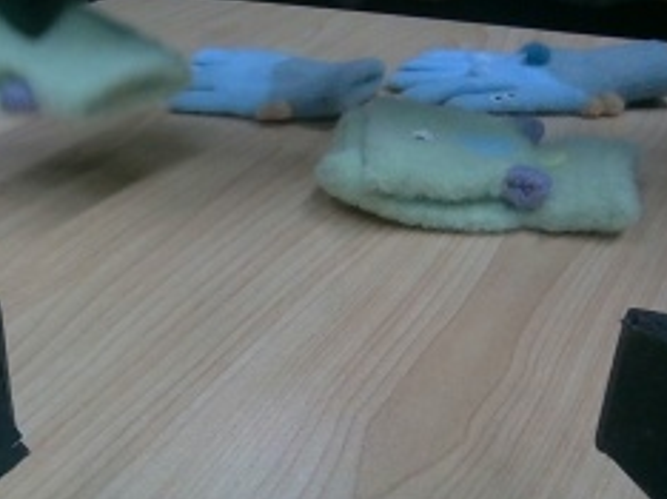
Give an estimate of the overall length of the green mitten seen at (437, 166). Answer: Maybe 10.9cm.
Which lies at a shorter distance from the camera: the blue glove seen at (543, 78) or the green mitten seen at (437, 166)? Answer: The green mitten, by the look of it.
